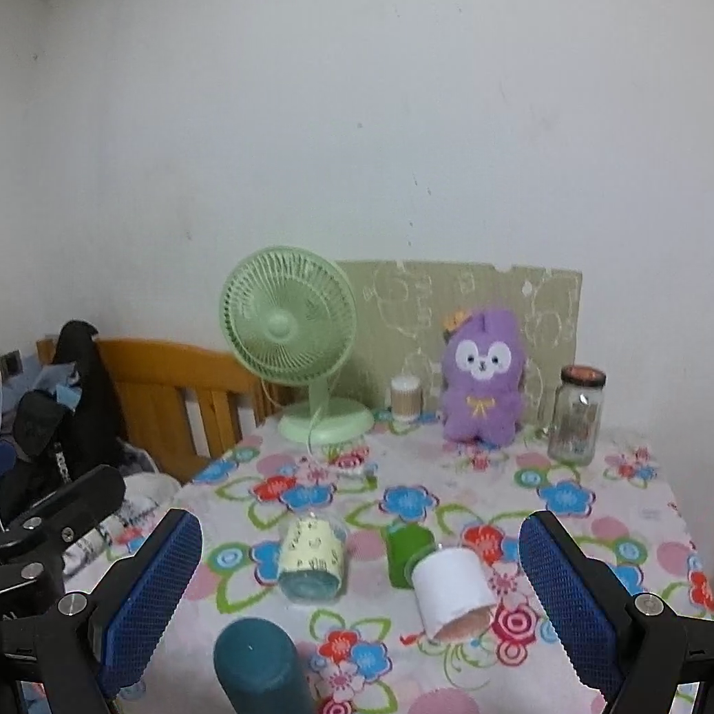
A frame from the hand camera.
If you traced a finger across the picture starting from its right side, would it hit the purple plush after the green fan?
no
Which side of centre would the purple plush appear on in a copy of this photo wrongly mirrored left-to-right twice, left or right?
right
